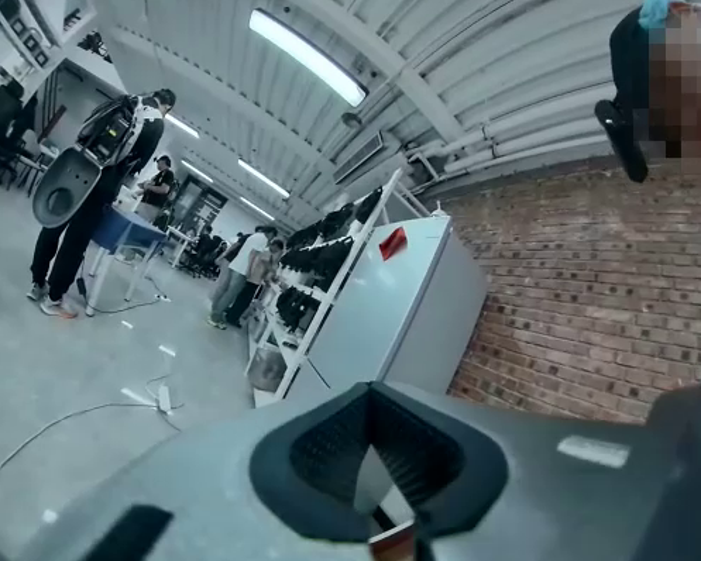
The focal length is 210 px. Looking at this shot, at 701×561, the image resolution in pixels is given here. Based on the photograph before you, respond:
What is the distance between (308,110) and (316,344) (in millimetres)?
2735

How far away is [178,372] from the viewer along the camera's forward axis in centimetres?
124.4

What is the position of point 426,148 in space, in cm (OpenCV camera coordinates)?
(70.0, -124.2, 172.8)

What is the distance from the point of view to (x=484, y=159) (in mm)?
1320

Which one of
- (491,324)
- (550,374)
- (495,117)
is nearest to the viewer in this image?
(550,374)

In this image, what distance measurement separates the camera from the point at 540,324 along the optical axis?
0.781 m

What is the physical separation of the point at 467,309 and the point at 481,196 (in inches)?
44.25

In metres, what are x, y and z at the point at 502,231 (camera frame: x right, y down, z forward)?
(1.006, -0.325, 1.197)

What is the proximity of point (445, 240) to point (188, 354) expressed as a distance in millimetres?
2081

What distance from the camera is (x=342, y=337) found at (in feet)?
3.097

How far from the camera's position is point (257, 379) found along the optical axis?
1.442 metres

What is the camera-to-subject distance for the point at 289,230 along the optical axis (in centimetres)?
483.0

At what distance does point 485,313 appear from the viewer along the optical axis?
105.6 cm

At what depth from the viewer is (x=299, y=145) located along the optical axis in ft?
9.245

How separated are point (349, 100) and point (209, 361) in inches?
99.90

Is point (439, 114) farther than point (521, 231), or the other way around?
point (439, 114)

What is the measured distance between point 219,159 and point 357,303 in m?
4.979

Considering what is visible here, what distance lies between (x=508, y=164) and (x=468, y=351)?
4.912ft

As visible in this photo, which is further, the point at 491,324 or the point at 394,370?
the point at 491,324

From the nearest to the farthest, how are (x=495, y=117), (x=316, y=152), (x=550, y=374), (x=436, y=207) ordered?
(x=550, y=374)
(x=495, y=117)
(x=436, y=207)
(x=316, y=152)

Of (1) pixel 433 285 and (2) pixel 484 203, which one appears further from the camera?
(2) pixel 484 203

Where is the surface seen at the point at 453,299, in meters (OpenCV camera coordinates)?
(0.452, 0.085, 0.872)

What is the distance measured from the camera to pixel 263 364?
4.907 feet
